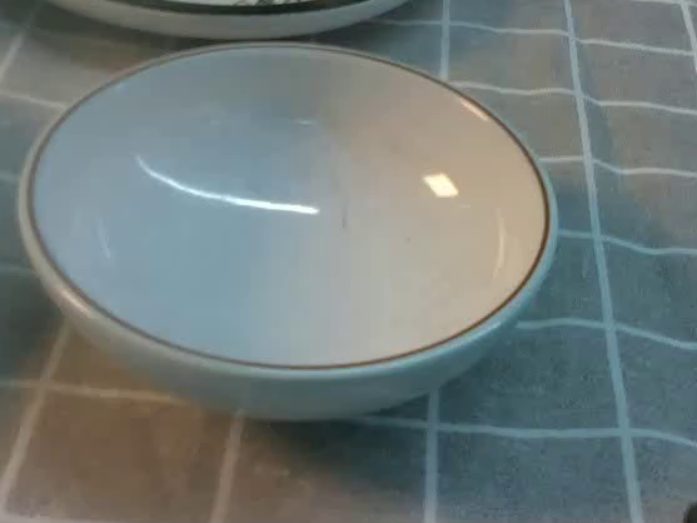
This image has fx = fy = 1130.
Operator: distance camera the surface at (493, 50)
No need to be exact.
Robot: about 17 inches
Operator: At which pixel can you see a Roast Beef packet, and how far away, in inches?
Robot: I don't see the Roast Beef packet anywhere in the frame.
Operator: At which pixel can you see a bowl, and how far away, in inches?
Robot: (287, 217), 13 inches
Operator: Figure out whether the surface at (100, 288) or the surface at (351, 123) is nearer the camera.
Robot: the surface at (100, 288)
